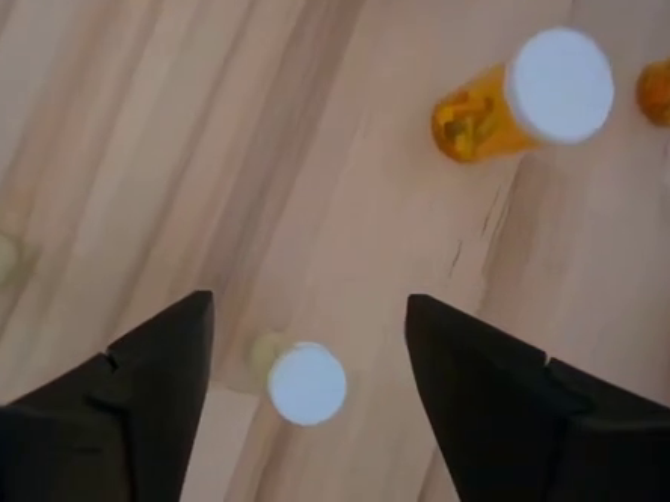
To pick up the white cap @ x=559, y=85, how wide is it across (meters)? 0.043 meters
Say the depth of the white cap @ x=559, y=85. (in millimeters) 190 millimeters
